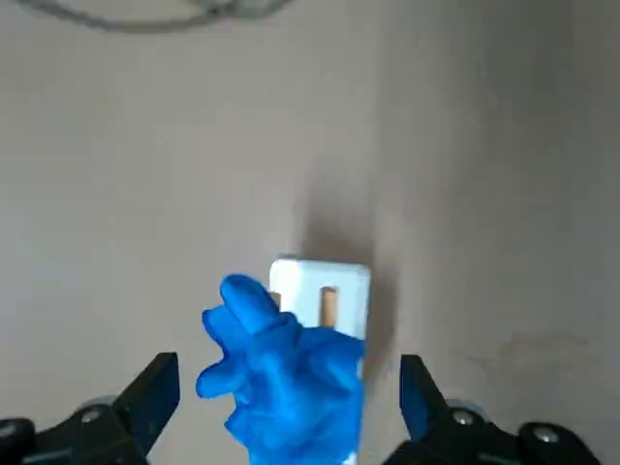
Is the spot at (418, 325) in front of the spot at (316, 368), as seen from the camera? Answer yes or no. No
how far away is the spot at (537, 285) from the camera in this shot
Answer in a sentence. The spot at (537, 285) appears at a camera distance of 0.382 m.
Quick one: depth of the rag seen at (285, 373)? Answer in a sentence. The rag seen at (285, 373) is at a depth of 0.250 m.
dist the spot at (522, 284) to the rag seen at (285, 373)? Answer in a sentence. distance from the spot at (522, 284) to the rag seen at (285, 373) is roughly 0.274 m
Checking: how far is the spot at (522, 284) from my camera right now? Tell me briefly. The spot at (522, 284) is at a depth of 0.385 m.
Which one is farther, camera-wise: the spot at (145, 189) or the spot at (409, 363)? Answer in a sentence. Of the spot at (145, 189) and the spot at (409, 363), the one farther from the camera is the spot at (145, 189).
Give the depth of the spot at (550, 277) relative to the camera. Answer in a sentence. Relative to the camera, the spot at (550, 277) sits at a depth of 0.379 m.
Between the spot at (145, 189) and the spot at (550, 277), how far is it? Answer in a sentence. The spot at (550, 277) and the spot at (145, 189) sit about 0.459 m from each other.
